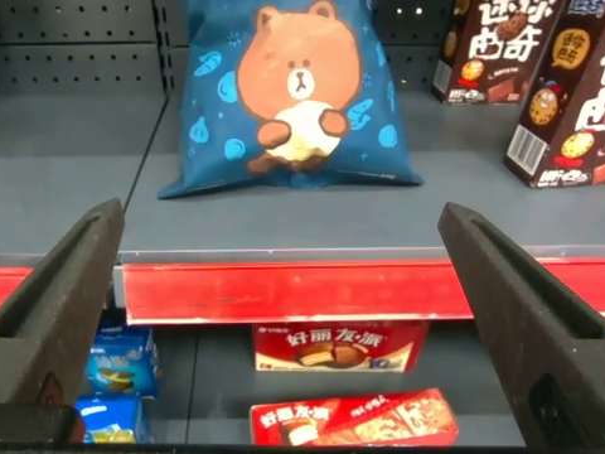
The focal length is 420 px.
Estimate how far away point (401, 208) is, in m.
0.309
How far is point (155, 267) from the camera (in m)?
0.267
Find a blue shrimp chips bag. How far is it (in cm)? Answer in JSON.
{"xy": [291, 124], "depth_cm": 27.2}
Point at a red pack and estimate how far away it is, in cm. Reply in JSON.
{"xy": [406, 418], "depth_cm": 48.6}
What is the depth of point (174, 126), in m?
0.411
